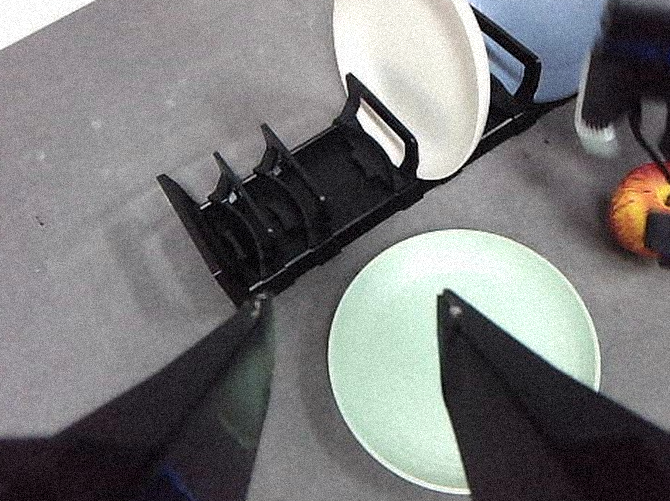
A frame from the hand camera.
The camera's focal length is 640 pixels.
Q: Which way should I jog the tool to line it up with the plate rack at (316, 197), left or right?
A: left
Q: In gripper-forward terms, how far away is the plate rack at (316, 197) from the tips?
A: roughly 376 millimeters
